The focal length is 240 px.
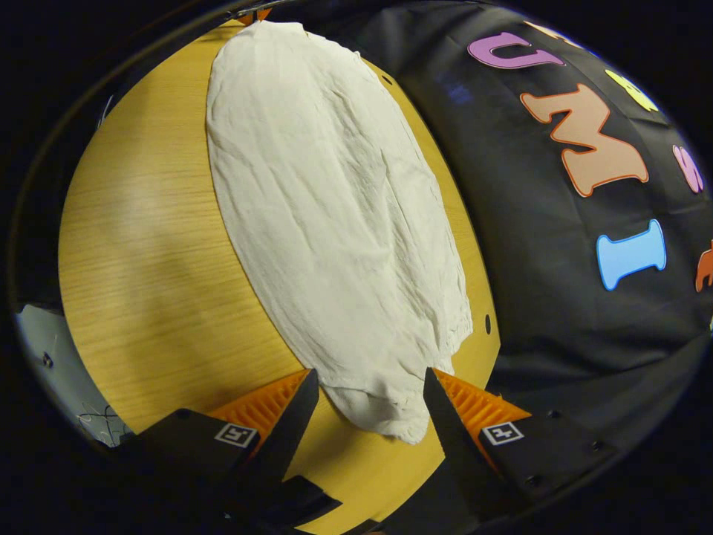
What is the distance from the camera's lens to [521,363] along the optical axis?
61.2 centimetres

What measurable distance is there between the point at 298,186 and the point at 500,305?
697 mm

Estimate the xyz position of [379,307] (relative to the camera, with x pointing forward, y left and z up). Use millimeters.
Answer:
(193, -19, -38)

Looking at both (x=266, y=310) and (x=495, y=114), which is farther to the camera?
(x=495, y=114)

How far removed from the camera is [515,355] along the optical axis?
24.53 inches

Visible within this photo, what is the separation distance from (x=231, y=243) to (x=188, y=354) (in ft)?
0.247

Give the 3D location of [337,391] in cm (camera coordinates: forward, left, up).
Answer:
(14.6, 1.4, -9.9)

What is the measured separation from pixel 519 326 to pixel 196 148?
83.4cm

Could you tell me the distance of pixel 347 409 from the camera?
14.5 centimetres

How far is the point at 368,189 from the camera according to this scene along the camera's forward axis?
219 mm

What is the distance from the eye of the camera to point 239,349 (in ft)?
0.367

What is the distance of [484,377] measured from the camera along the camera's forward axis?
1.459ft

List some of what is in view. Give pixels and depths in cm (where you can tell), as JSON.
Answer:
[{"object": "worktop", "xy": [145, 267]}, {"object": "trousers", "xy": [339, 222], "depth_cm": 18.3}, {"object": "wall", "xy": [561, 311], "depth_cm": 48.7}]

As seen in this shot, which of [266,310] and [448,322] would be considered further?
[448,322]

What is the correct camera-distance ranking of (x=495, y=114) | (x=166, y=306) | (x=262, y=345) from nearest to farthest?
(x=166, y=306) < (x=262, y=345) < (x=495, y=114)

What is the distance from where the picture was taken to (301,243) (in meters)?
0.155

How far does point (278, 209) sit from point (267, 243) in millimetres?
28

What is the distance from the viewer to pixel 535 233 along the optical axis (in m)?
0.491
